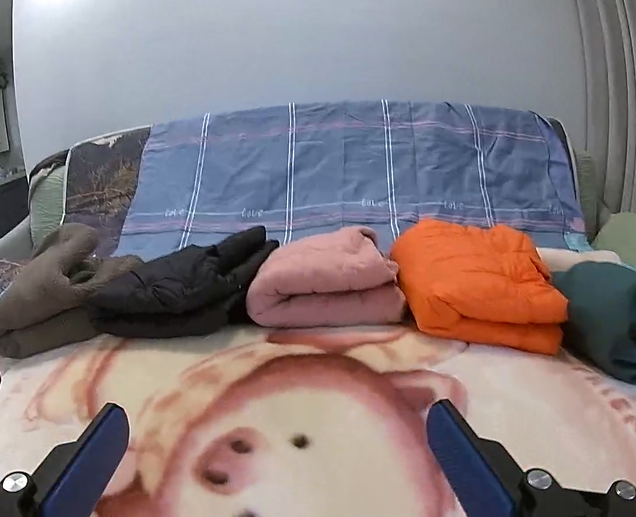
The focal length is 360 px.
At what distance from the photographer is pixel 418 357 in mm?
397

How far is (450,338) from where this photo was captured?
0.423 meters

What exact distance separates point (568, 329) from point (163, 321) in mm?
566

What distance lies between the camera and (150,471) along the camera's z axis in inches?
10.04

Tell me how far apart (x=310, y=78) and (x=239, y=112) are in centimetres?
29.0

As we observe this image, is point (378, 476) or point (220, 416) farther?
point (220, 416)

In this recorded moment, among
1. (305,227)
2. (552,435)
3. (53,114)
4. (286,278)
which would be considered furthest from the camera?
(53,114)

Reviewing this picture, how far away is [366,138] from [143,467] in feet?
3.568

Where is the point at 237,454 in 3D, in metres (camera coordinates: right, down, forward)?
(-0.071, 0.177, 0.282)

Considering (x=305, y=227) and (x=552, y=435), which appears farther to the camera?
(x=305, y=227)

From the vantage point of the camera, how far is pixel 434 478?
0.247 m

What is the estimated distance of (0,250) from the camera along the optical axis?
1.058 meters

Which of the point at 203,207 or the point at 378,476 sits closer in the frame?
the point at 378,476

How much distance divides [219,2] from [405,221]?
1.120 metres

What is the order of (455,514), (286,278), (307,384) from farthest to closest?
(286,278) → (307,384) → (455,514)

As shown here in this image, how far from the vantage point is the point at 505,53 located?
110.7 cm

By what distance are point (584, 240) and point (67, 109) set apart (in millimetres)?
2177

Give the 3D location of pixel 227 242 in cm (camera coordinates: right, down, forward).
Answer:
(-13.7, -2.6, 53.5)

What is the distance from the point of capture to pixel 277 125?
1.149m

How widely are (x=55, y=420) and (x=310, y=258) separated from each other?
397mm

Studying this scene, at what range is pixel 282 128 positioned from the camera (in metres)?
1.145

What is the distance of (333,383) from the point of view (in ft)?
1.208

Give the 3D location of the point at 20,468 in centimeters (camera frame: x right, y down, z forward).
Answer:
(-30.8, 20.9, 22.3)
